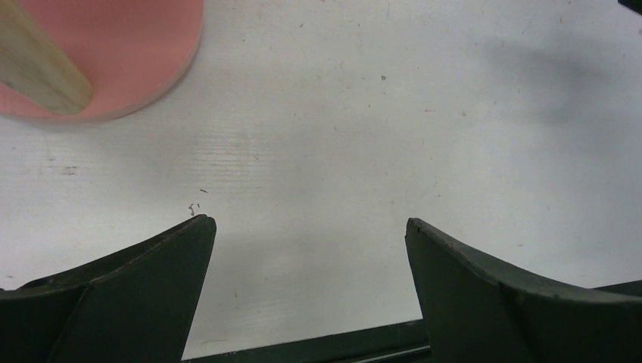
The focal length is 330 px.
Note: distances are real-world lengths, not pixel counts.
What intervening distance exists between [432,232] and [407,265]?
19.0 centimetres

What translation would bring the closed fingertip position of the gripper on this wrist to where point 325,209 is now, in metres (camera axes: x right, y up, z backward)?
(0.011, -0.003, -0.125)

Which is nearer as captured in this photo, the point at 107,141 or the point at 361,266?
the point at 107,141

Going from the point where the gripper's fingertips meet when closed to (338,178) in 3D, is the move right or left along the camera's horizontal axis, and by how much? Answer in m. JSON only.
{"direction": "right", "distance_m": 0.022}

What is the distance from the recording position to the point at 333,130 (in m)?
0.28

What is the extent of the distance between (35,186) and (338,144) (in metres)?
0.22

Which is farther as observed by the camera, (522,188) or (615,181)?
(615,181)

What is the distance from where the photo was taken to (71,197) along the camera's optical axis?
21.8 centimetres

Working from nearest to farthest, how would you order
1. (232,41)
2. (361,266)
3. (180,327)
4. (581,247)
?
(180,327)
(232,41)
(361,266)
(581,247)

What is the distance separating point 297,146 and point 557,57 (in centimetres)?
33.5

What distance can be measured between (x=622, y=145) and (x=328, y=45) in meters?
0.39

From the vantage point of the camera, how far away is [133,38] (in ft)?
0.69

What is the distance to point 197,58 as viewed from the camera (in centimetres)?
24.9

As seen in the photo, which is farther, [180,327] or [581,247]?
[581,247]

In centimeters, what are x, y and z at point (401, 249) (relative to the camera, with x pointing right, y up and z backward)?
(7.4, -5.8, -29.4)

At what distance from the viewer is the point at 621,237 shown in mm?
389

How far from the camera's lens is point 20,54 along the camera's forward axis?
0.13 meters

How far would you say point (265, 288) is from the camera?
0.836 ft

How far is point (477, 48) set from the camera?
33.9 cm

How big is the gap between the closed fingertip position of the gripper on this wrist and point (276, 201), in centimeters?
11.6

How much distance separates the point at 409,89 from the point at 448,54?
0.06 metres

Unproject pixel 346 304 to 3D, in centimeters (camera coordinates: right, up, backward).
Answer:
(2.3, -10.0, -27.5)

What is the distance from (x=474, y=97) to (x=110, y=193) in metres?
0.34

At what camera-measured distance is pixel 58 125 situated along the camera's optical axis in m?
0.22

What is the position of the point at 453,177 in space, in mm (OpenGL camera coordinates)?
(131, 8, -318)

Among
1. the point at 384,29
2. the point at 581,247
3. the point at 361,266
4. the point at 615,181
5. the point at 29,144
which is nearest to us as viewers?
the point at 29,144

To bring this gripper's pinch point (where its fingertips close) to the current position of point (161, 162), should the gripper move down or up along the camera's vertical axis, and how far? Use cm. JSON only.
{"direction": "up", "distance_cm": 3.3}
